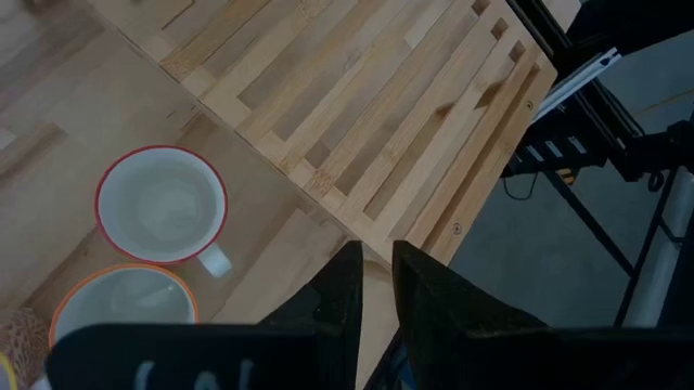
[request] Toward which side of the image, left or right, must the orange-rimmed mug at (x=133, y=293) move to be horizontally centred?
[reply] Right
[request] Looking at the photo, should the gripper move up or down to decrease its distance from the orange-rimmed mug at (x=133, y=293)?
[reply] Down
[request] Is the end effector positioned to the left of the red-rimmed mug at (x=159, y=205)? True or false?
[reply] False
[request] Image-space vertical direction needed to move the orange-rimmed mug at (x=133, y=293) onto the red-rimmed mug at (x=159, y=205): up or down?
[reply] Up
